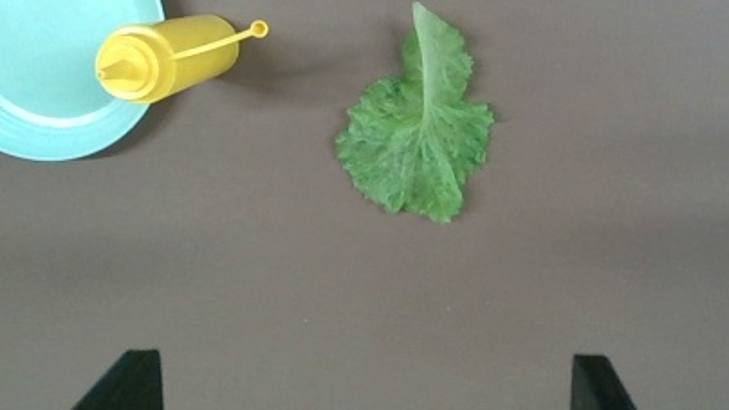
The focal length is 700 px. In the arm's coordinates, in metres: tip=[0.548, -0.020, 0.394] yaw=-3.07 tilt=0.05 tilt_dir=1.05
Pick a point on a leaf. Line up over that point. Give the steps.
Leaf: at (412, 141)
Spot straight below the gripper: (415, 114)
Error right in the image ≈ -0.003 m
Error up in the image ≈ -0.022 m
Image right, in the arm's axes = (cos(yaw), sin(yaw)) = (cos(-3.07), sin(-3.07)) = (-0.997, -0.072)
Image up, in the arm's axes = (-sin(yaw), cos(yaw)) = (0.072, -0.997)
Move = error right * image right + error up * image up = -0.003 * (-0.997, -0.072) + (-0.022) * (0.072, -0.997) = (0.001, 0.022) m
Goal = tip + move = (0.548, -0.020) + (0.001, 0.022) = (0.549, 0.002) m
Distance to move = sqrt(0.001^2 + 0.022^2) = 0.022 m
Lined up before moving (within 0.02 m)? 0.022 >= 0.02, so no
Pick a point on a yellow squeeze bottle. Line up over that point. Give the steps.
Yellow squeeze bottle: at (148, 60)
Spot straight below the gripper: (415, 114)
Error right in the image ≈ -0.148 m
Error up in the image ≈ 0.056 m
Image right, in the arm's axes = (cos(yaw), sin(yaw)) = (cos(-3.07), sin(-3.07)) = (-0.997, -0.072)
Image up, in the arm's axes = (-sin(yaw), cos(yaw)) = (0.072, -0.997)
Move = error right * image right + error up * image up = -0.148 * (-0.997, -0.072) + 0.056 * (0.072, -0.997) = (0.152, -0.045) m
Goal = tip + move = (0.548, -0.020) + (0.152, -0.045) = (0.700, -0.065) m
Distance to move = sqrt(0.152^2 + (-0.045)^2) = 0.159 m
Lined up before moving (within 0.02 m)? 0.159 >= 0.02, so no
